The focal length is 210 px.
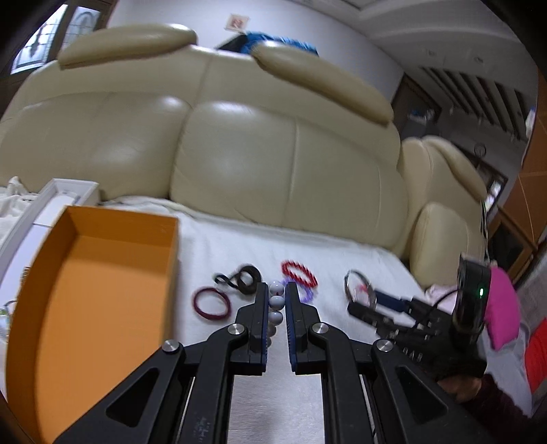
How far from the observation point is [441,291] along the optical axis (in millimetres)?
523

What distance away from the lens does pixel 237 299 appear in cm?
27.1

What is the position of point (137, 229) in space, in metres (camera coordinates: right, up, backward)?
(-0.191, 0.007, -0.251)

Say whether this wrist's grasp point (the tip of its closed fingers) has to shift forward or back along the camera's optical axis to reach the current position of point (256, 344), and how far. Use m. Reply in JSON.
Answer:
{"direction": "back", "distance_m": 0.060}

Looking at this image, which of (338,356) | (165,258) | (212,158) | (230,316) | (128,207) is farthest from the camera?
(212,158)

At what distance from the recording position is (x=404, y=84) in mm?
2633

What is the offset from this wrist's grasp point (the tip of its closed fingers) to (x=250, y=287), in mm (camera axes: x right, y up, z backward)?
(-32, -39, -154)

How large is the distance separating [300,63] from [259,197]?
40.9cm

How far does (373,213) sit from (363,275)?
187 mm

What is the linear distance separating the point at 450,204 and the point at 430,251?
240 millimetres

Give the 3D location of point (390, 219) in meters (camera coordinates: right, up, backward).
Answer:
(0.344, 0.044, -0.546)

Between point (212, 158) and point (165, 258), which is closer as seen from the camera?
point (165, 258)

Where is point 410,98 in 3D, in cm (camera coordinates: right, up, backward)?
(271.2, 269.1, -283.7)

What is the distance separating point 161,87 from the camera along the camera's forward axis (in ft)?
1.270

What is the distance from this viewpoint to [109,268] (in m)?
0.219

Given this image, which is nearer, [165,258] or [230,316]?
[230,316]

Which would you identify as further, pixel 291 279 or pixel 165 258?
pixel 291 279

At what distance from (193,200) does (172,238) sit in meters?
0.146

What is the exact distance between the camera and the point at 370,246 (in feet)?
1.754

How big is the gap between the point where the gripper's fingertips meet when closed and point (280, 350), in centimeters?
14.8

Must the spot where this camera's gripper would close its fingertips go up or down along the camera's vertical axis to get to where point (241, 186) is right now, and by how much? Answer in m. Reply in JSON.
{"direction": "up", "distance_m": 0.130}

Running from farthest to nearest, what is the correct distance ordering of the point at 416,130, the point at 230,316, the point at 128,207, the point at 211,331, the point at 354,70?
1. the point at 416,130
2. the point at 354,70
3. the point at 128,207
4. the point at 230,316
5. the point at 211,331

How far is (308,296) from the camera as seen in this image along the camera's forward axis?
31.3cm

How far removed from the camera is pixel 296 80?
0.469m

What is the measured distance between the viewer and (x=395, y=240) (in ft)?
1.957

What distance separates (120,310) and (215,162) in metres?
0.318

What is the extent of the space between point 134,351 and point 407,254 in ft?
2.608
